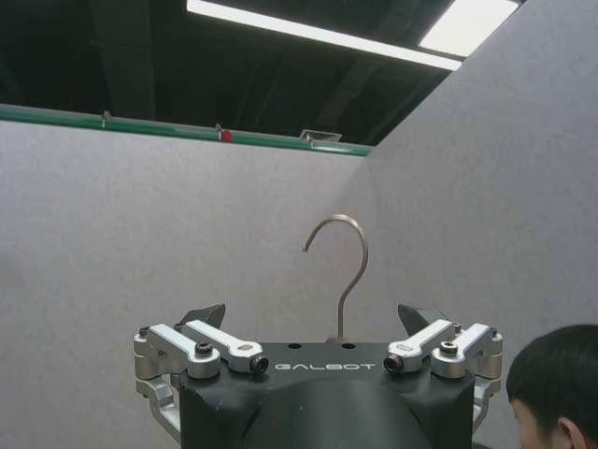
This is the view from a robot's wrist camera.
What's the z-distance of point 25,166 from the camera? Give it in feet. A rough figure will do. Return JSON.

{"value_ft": 5}

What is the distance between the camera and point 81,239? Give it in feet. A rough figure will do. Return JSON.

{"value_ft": 5}

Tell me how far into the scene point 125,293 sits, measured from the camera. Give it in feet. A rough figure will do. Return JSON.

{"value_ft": 5}

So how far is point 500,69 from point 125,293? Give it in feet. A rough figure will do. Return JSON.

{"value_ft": 5}

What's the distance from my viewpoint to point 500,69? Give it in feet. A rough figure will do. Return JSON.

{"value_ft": 4}

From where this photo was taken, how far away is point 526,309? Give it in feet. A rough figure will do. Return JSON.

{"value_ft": 4}

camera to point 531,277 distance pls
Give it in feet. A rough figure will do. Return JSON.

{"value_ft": 4}

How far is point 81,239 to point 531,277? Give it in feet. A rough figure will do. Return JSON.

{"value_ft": 5}

